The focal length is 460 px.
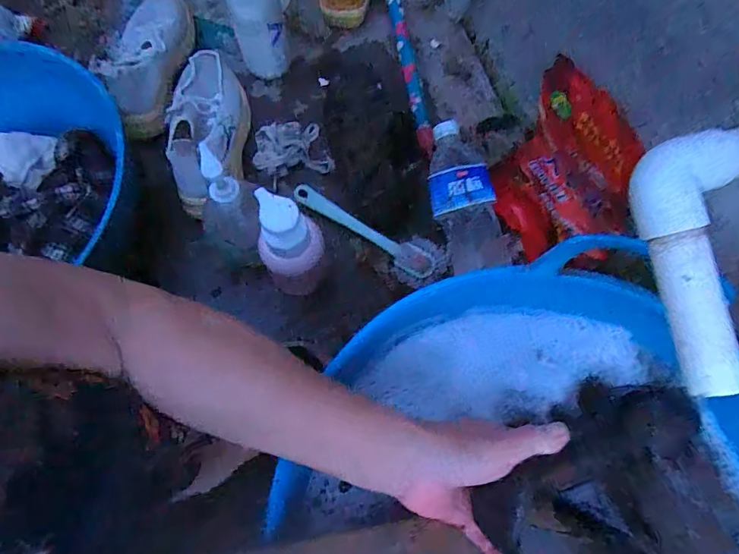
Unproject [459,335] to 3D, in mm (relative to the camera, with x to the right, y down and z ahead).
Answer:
(80, 53, 407)

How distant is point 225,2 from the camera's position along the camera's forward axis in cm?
65.6

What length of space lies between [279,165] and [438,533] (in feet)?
1.501

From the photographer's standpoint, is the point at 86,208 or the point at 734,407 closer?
the point at 734,407

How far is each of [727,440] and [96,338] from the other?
0.475 metres

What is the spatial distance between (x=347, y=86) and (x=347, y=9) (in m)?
0.119

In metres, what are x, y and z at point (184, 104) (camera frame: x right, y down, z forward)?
(-0.232, -0.217, 0.573)

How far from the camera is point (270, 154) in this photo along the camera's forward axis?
590mm

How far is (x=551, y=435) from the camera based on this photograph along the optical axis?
0.299 m

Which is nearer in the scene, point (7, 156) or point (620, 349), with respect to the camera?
point (620, 349)

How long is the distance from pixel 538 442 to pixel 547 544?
0.057 m

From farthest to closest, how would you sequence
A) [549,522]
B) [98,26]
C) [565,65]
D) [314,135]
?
[98,26]
[314,135]
[565,65]
[549,522]

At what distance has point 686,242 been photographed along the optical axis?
218mm

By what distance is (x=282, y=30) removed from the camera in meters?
0.678

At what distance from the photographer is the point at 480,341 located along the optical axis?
1.333 feet

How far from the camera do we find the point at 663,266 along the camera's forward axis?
223mm

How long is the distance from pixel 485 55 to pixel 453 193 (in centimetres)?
28.6

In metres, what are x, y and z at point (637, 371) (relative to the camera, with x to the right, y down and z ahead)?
(0.232, 0.082, 0.393)

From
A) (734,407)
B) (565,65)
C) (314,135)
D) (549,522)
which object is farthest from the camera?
(314,135)

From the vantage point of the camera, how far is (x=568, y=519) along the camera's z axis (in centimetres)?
28.4

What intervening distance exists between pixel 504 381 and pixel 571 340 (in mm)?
70

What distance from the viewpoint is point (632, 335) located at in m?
0.394

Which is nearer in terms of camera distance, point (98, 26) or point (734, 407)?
point (734, 407)
